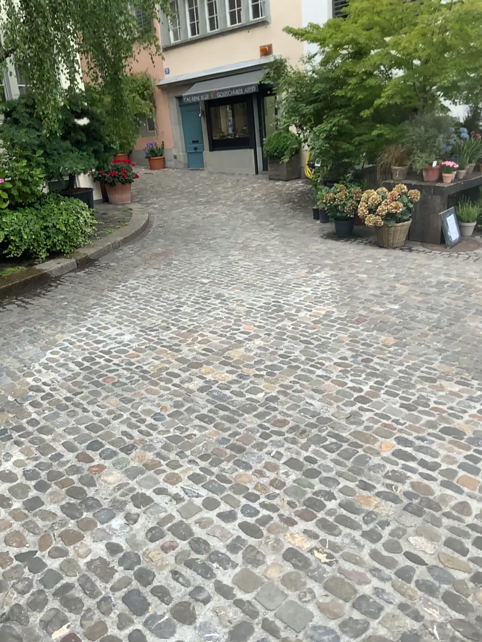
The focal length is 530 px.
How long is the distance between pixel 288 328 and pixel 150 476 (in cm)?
212

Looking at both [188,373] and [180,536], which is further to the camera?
[188,373]

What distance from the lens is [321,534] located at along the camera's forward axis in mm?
2164

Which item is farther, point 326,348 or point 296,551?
point 326,348

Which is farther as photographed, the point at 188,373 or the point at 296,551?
the point at 188,373

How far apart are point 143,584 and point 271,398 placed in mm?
1516

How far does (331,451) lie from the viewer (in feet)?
8.93

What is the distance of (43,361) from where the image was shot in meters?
4.02

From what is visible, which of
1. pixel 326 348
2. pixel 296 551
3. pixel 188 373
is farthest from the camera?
pixel 326 348

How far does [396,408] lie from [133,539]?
1663 millimetres

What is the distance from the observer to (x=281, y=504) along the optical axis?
2.35 metres

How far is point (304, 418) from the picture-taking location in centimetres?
305

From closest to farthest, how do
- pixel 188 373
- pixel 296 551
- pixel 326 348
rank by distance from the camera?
pixel 296 551 < pixel 188 373 < pixel 326 348

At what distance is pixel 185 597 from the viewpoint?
1901 mm

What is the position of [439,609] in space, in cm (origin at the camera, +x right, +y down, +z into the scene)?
(68, 100, 181)

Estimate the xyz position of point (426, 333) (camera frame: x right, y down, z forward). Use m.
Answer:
(1.45, 0.15, 4.15)

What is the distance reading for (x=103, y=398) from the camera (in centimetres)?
338

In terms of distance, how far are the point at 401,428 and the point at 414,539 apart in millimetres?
832

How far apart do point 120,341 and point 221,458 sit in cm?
193

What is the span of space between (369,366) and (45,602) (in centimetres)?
245

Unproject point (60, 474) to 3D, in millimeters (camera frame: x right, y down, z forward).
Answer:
(-885, 789, 2627)

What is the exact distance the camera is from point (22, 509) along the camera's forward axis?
2391 millimetres

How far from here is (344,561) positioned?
2.03m
